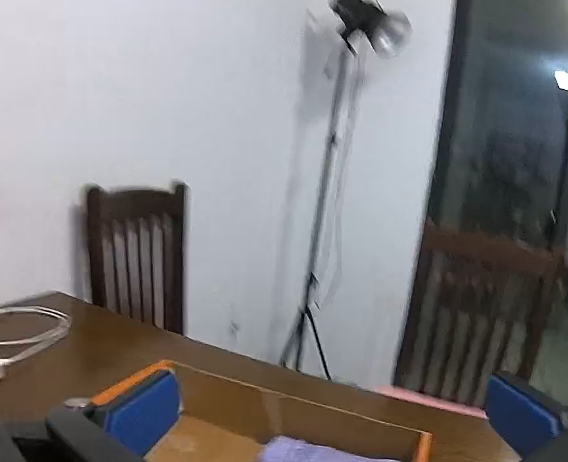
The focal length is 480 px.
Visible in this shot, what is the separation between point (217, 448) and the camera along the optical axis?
1.646ft

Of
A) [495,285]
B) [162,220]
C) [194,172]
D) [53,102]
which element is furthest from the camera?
[495,285]

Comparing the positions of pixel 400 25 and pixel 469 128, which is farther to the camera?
pixel 469 128

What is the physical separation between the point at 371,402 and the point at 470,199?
4.925 feet

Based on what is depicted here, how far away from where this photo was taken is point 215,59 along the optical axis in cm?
139.2

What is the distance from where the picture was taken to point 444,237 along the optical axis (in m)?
1.228

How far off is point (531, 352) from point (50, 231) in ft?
3.980

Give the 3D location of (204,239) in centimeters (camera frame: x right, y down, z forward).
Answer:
(-26.0, 2.5, 154.8)

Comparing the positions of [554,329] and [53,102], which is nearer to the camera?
[53,102]

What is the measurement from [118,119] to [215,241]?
2.119 ft

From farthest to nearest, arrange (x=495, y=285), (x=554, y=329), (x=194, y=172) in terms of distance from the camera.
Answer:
(x=554, y=329), (x=495, y=285), (x=194, y=172)

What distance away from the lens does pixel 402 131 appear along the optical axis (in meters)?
1.895

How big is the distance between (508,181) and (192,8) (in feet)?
4.725

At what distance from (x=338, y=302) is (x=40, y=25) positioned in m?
1.619

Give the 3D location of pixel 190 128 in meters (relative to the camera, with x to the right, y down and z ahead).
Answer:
(-0.277, -0.302, 1.362)

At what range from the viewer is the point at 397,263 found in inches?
76.76

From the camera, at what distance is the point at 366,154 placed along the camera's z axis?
6.408 feet

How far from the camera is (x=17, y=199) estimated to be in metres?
0.841

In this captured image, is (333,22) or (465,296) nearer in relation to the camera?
(465,296)

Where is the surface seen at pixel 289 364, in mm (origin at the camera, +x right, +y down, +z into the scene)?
(18, 587, 2045)

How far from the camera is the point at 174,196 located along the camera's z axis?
4.226 feet

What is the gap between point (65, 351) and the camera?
0.684 metres

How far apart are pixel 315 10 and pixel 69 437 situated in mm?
2139
